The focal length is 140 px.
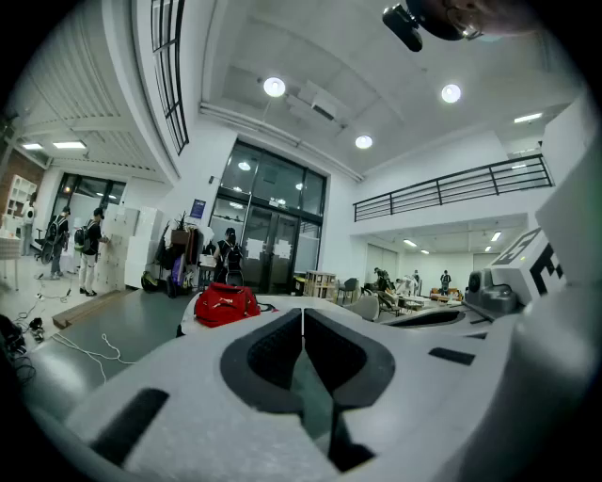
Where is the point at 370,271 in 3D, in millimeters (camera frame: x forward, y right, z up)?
(5678, 3011, -1382)

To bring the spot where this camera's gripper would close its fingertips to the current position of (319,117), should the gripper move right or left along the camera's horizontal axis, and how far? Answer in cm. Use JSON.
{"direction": "right", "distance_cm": 53.5}

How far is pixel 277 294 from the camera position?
4.041 metres

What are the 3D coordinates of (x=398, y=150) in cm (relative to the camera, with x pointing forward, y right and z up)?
(378.9, 333.5, 304.2)

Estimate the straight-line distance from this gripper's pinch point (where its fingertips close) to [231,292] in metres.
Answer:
0.867

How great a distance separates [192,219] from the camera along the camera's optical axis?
2.835 meters

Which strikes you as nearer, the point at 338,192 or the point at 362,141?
the point at 362,141

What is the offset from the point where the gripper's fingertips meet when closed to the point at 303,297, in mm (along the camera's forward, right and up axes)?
(1219, 23, -518)

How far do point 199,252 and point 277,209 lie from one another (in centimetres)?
244.3

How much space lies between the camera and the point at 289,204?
450.8cm

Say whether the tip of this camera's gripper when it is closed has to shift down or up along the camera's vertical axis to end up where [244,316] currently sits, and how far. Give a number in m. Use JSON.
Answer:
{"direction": "down", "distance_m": 0.360}

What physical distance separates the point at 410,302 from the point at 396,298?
0.356 metres

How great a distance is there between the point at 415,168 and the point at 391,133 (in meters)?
1.338

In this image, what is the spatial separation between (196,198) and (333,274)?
3.774 m

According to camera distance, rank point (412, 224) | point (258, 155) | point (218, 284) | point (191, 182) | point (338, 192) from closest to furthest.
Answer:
point (218, 284)
point (191, 182)
point (412, 224)
point (258, 155)
point (338, 192)

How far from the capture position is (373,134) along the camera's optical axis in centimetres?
354.5

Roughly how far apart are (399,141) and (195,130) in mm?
6128

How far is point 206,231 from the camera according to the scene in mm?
2872

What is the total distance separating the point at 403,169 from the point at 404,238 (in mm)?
2417

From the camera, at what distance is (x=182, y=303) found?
1.969 metres

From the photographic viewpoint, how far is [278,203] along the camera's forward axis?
426.6cm

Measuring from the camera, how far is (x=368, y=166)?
4.942m

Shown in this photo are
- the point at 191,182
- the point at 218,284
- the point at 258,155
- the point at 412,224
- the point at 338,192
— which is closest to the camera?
the point at 218,284

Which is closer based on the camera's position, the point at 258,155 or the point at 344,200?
the point at 258,155

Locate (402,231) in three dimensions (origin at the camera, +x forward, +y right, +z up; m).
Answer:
(3.887, 3.187, 0.264)

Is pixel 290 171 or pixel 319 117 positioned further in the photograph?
pixel 290 171

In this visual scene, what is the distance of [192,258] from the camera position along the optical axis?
2.574m
